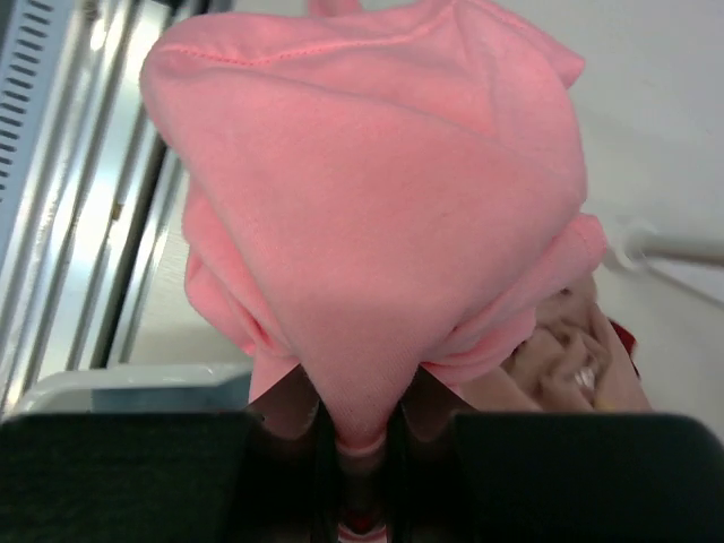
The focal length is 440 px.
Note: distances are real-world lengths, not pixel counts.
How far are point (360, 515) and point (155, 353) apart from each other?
1.210ft

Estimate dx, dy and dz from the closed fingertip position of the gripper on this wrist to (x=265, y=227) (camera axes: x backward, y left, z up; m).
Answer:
(0.043, 0.023, 0.031)

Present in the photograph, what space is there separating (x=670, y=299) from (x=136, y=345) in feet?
1.893

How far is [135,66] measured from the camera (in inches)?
14.94

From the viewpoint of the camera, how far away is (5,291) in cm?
37.8

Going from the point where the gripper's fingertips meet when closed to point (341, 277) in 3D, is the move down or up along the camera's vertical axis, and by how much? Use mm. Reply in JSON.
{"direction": "up", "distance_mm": 19}

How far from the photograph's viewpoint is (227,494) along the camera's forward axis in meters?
0.033

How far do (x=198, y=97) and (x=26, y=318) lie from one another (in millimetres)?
375

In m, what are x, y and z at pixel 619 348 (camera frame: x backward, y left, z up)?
(-0.447, -0.257, -0.074)

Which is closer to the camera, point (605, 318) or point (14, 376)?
point (14, 376)

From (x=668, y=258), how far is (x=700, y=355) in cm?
19.6

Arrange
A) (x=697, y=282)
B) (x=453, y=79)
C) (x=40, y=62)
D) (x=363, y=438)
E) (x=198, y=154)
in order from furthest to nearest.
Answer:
(x=697, y=282) > (x=40, y=62) > (x=453, y=79) > (x=198, y=154) > (x=363, y=438)

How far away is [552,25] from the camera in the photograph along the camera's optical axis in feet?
1.464

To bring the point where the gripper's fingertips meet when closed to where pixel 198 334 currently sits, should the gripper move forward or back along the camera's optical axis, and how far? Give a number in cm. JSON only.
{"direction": "forward", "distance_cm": 26.5}

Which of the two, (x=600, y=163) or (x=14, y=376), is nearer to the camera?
(x=14, y=376)

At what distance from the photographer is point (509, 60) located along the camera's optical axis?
0.456 ft

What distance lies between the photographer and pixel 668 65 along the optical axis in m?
0.477

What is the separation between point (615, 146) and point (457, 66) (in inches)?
16.52

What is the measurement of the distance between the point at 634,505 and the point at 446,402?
5.4cm

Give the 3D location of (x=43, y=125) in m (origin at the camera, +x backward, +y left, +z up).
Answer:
(-0.370, 0.273, 0.128)

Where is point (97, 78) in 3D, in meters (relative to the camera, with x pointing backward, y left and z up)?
(-0.375, 0.230, 0.169)

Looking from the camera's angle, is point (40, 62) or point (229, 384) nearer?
point (229, 384)

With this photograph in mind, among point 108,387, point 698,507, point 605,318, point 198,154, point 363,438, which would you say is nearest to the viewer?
point 698,507

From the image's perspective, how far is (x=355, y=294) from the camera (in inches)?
3.90

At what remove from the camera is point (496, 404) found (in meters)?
0.314

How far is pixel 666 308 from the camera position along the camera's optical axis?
512mm

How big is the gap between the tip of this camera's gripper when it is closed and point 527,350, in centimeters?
30.5
